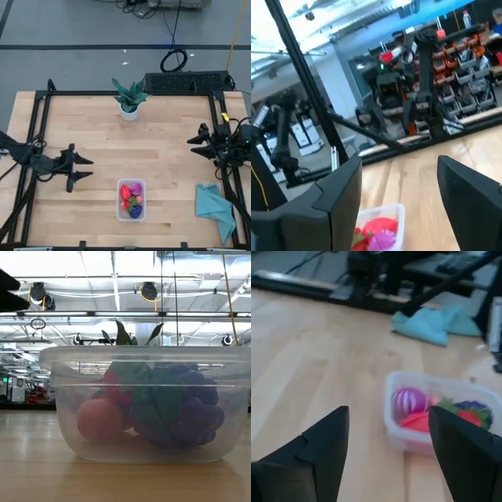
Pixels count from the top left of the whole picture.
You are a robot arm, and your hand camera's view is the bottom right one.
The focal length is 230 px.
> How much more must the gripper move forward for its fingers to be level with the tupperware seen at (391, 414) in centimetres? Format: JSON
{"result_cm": 14.5}
